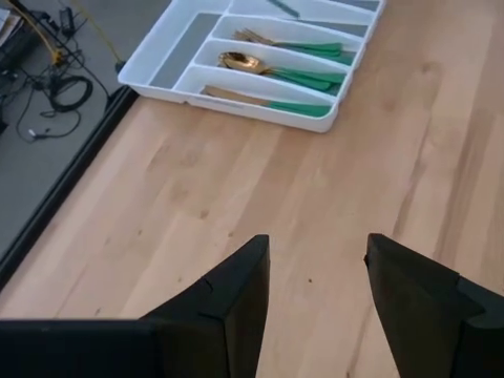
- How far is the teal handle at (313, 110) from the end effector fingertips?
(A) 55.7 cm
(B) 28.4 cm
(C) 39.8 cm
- C
